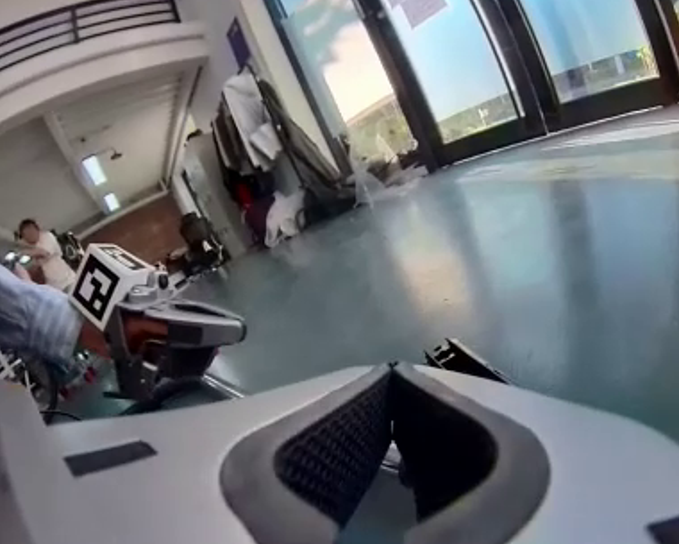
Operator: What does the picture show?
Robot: A tilted view from a gripper camera shows a large room with a shiny floor, glass doors, hanging clothes, and someone's arm beside a handheld device with a black-and-white marker cube.
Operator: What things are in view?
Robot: Gripper jaws, a marker cube on a handheld device, a sleeved arm, a person in the background, hanging clothes, glass doors, a balcony railing and a shiny floor.
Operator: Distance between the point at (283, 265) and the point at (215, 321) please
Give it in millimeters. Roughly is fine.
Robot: 1066 mm or so.
